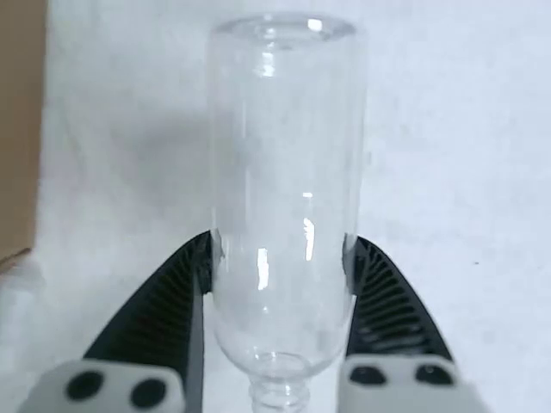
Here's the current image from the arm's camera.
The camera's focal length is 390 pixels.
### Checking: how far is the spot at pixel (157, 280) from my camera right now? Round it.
It's 11 centimeters away.

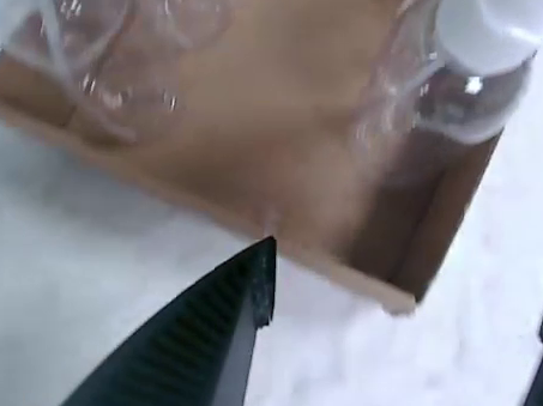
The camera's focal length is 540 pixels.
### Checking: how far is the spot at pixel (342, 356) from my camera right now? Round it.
It's 22 centimeters away.

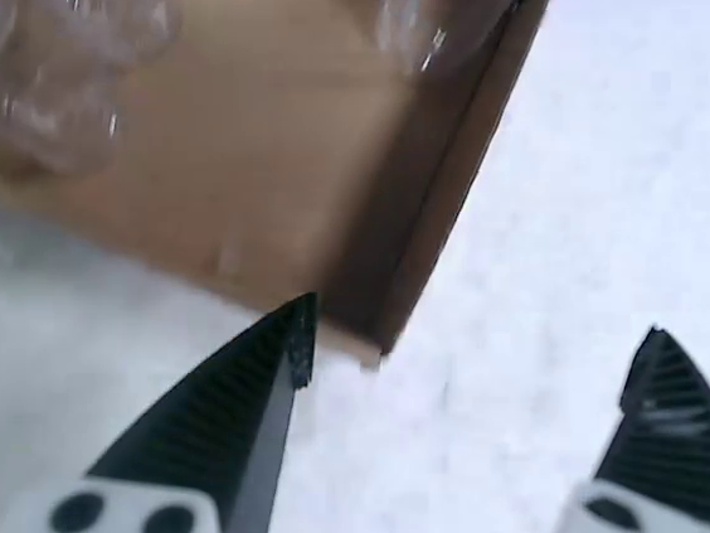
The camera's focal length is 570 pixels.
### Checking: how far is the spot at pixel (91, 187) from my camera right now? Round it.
It's 20 centimeters away.

